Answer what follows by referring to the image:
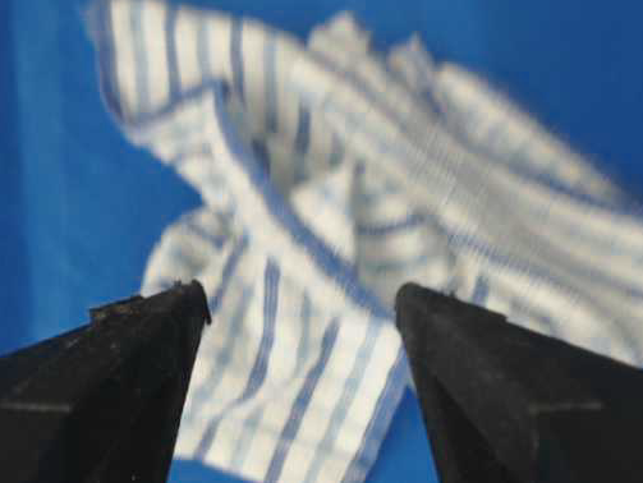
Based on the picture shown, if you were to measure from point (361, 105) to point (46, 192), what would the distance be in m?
0.124

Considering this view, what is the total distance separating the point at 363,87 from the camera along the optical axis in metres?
0.309

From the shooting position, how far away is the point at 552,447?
8.6 centimetres

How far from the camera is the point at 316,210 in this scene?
0.301m

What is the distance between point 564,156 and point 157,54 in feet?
0.529

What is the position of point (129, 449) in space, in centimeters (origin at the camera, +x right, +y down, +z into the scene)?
(-2.9, 3.1, 12.2)

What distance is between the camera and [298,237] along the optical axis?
0.994ft

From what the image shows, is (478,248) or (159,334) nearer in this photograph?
(159,334)

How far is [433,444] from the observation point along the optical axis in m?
0.133

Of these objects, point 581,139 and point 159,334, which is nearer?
point 159,334

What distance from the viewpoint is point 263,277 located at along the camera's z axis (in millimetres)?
307

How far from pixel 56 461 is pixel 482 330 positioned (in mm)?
65

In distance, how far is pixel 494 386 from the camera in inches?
4.09

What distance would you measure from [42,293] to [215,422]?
81mm

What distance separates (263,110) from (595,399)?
0.777ft

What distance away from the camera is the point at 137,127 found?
1.059 feet

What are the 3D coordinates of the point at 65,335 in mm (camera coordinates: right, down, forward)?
(-36, 13, 116)

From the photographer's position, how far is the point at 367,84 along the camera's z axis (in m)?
0.310

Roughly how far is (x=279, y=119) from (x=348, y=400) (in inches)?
4.24

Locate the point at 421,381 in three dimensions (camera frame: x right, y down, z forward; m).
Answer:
(0.017, 0.024, 0.140)
